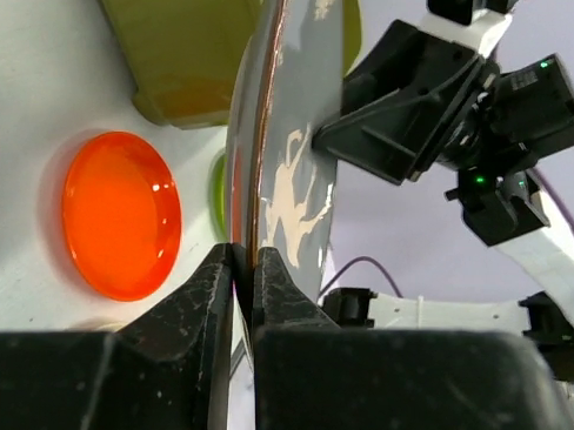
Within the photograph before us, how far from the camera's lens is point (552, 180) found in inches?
30.83

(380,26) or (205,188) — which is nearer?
(205,188)

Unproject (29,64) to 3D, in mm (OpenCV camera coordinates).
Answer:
(-197, -116, 339)

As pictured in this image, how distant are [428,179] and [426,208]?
61 millimetres

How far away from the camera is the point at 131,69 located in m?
0.424

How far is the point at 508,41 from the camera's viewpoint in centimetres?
69.7

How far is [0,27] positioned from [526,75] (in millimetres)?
389

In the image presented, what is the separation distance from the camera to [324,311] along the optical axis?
0.091m

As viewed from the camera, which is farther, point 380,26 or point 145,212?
point 380,26

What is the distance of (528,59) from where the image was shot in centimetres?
70.2

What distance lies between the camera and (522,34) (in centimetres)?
68.7

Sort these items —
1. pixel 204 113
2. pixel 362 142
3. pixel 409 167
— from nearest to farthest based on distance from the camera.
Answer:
pixel 362 142, pixel 409 167, pixel 204 113

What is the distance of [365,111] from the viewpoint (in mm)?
287

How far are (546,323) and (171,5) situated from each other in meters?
0.535

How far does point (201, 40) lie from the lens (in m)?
0.376

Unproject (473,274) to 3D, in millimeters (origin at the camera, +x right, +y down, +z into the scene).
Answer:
(361, 115, 914)

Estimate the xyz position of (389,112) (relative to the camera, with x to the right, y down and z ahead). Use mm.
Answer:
(65, -65, 294)

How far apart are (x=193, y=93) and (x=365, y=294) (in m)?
0.378

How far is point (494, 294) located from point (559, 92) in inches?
26.30

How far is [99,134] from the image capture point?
1.318 feet

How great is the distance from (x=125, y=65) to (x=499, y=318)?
523 millimetres

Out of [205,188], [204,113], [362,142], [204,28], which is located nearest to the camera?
[362,142]
